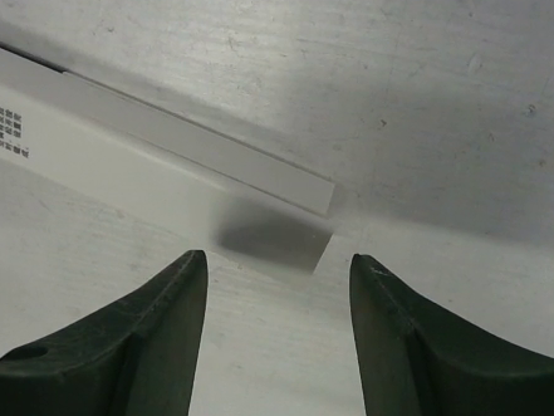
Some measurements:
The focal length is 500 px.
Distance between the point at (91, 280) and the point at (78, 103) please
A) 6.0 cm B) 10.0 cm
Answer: B
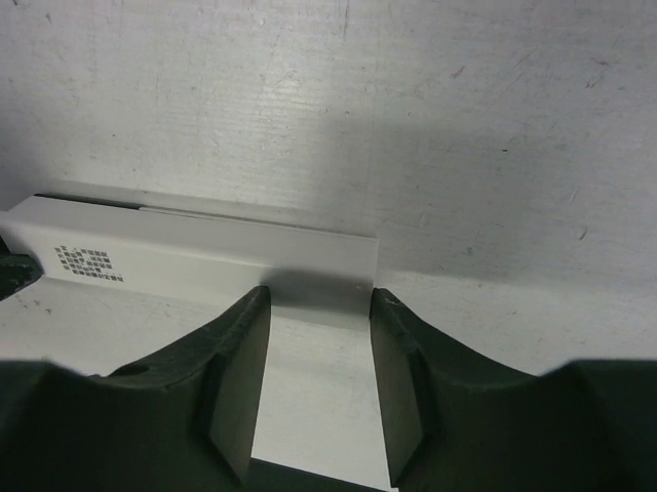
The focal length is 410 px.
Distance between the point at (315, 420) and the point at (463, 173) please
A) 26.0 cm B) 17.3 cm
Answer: B
